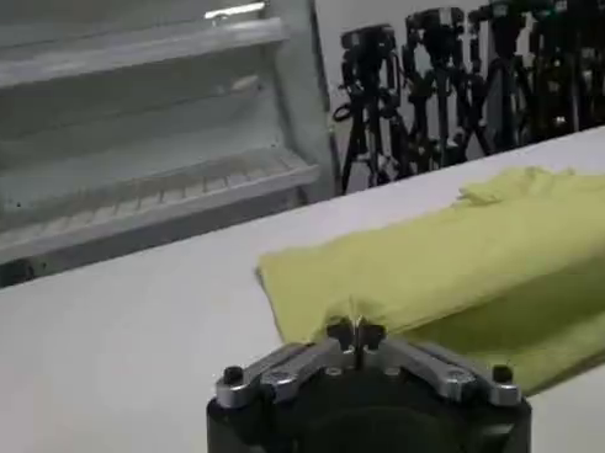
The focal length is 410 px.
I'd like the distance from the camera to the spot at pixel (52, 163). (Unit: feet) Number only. 4
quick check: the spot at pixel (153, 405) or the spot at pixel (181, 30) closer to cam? spot at pixel (153, 405)
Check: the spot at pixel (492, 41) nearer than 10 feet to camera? Yes.
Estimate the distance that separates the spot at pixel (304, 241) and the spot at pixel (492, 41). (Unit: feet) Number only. 4
